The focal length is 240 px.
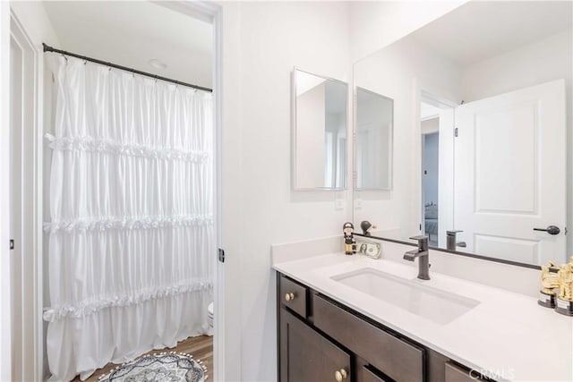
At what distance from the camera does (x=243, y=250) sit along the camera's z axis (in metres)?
1.19

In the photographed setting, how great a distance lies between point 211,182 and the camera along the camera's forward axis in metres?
2.24

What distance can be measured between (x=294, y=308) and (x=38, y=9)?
2181mm

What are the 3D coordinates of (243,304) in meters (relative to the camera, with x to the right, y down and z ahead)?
(-0.21, 0.56, 1.20)

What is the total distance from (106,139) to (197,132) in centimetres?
67

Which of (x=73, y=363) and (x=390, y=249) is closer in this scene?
(x=390, y=249)

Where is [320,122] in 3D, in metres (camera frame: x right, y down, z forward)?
(0.20, -0.41, 1.44)

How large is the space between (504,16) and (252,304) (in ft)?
5.42

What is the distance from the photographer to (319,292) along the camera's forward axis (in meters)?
0.99

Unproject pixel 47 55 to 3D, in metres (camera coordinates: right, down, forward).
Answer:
(-1.53, -0.87, 1.57)

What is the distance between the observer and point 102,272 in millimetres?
1762

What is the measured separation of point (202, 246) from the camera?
220 cm

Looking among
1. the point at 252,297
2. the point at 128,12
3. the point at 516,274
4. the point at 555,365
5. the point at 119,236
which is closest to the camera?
the point at 555,365

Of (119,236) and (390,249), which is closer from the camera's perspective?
(390,249)

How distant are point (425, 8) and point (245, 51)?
901mm

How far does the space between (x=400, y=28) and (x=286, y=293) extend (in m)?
1.49

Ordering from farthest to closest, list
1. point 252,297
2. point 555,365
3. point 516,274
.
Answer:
point 252,297, point 516,274, point 555,365

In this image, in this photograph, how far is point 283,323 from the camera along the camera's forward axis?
120 cm

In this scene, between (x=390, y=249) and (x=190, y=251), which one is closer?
(x=390, y=249)

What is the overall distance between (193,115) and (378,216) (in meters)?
1.74

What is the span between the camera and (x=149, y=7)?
1489mm

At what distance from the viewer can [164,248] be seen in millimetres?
2010

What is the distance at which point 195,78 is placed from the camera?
2328mm
